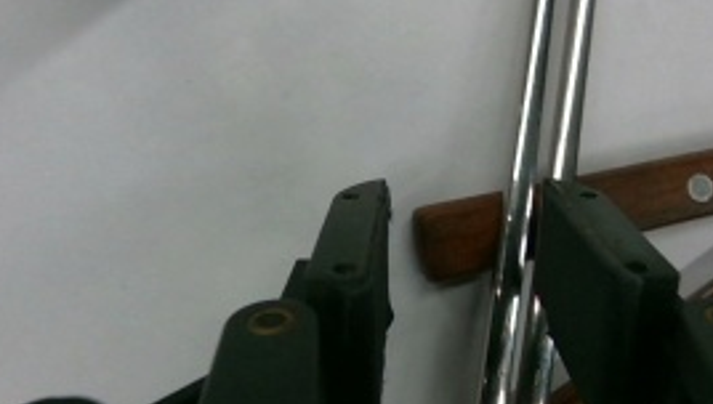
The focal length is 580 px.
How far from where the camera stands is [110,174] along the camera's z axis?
12.9 centimetres

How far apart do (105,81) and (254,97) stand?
0.104 feet

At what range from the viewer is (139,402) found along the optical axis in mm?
131

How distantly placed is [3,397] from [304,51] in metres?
0.098

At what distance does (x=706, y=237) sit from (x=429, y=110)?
0.070 m

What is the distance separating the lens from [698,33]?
12.3 centimetres

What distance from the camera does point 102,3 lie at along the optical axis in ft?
0.420

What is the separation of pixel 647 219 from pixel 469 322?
4.5 cm

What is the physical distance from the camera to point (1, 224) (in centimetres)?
13.1

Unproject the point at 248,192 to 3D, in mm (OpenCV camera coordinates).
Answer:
(-23, -2, 128)

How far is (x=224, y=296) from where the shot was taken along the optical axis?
0.129 metres

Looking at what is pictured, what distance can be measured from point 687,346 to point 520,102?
74 mm

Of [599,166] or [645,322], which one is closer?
[645,322]

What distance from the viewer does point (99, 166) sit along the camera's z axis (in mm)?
129

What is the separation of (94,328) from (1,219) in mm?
30

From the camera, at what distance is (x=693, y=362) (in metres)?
0.061

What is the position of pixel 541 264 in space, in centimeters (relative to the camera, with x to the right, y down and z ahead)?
(3.1, 1.0, 9.4)

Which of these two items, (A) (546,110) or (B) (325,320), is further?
(A) (546,110)

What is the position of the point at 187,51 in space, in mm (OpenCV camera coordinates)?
(-36, -32, 128)

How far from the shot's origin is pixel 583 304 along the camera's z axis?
0.256 feet

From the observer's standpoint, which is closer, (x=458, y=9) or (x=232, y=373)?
(x=232, y=373)
